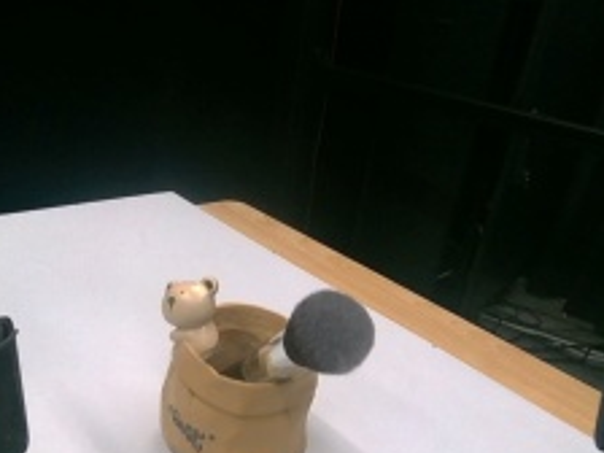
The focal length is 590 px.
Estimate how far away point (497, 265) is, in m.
1.783
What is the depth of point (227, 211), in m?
0.758
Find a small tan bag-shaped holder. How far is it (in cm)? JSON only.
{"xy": [233, 421], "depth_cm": 28.4}
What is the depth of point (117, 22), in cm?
118.8
